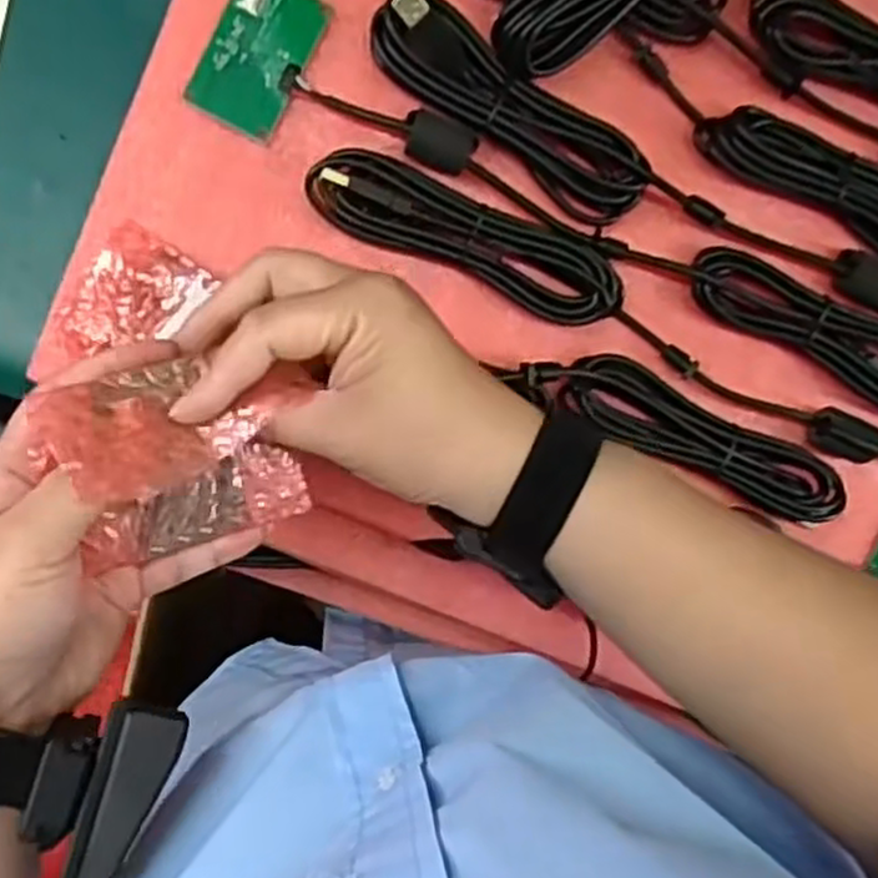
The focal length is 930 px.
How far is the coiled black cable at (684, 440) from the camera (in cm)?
46.4
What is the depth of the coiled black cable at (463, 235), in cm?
44.1
